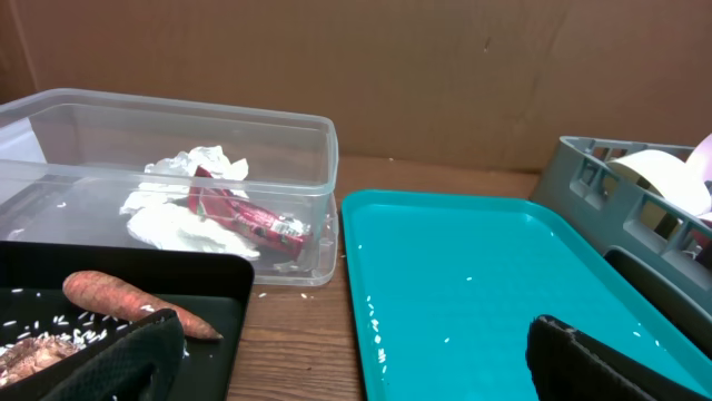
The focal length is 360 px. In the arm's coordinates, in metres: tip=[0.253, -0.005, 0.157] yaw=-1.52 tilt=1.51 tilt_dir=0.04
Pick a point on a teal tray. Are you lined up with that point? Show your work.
Teal tray: at (471, 263)
Going straight down, the gripper lands: below the picture
Gap right in the picture ≈ 0.152 m
Gap up in the picture ≈ 0.247 m
Picture right, in the arm's axes = (cos(yaw), sin(yaw)) = (cos(-1.52), sin(-1.52)) = (0.051, -0.999)
Picture up, in the arm's axes = (-sin(yaw), cos(yaw)) = (0.999, 0.051)
Move = gap right * picture right + gap up * picture up = 0.152 * (0.051, -0.999) + 0.247 * (0.999, 0.051) = (0.255, -0.139) m
New position = tip + move = (0.253, -0.005) + (0.255, -0.139) = (0.508, -0.144) m
Distance to move = sqrt(0.255^2 + (-0.139)^2) = 0.290 m
Lined up (within 0.02 m)? 0.290 >= 0.02, so no
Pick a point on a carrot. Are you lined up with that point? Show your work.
Carrot: at (97, 291)
Going straight down, the gripper lands: below the picture
Gap right in the picture ≈ -0.174 m
Gap up in the picture ≈ 0.134 m
Picture right, in the arm's axes = (cos(yaw), sin(yaw)) = (cos(-1.52), sin(-1.52)) = (0.051, -0.999)
Picture up, in the arm's axes = (-sin(yaw), cos(yaw)) = (0.999, 0.051)
Move = gap right * picture right + gap up * picture up = -0.174 * (0.051, -0.999) + 0.134 * (0.999, 0.051) = (0.125, 0.181) m
New position = tip + move = (0.253, -0.005) + (0.125, 0.181) = (0.378, 0.176) m
Distance to move = sqrt(0.125^2 + 0.181^2) = 0.220 m
Lined up (within 0.02 m)? 0.220 >= 0.02, so no
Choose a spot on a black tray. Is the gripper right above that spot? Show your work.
Black tray: at (201, 282)
Going straight down, the gripper lands: below the picture
Gap right in the picture ≈ -0.109 m
Gap up in the picture ≈ 0.164 m
Picture right, in the arm's axes = (cos(yaw), sin(yaw)) = (cos(-1.52), sin(-1.52)) = (0.051, -0.999)
Picture up, in the arm's axes = (-sin(yaw), cos(yaw)) = (0.999, 0.051)
Move = gap right * picture right + gap up * picture up = -0.109 * (0.051, -0.999) + 0.164 * (0.999, 0.051) = (0.158, 0.117) m
New position = tip + move = (0.253, -0.005) + (0.158, 0.117) = (0.411, 0.112) m
Distance to move = sqrt(0.158^2 + 0.117^2) = 0.197 m
Lined up (within 0.02 m)? 0.197 >= 0.02, so no
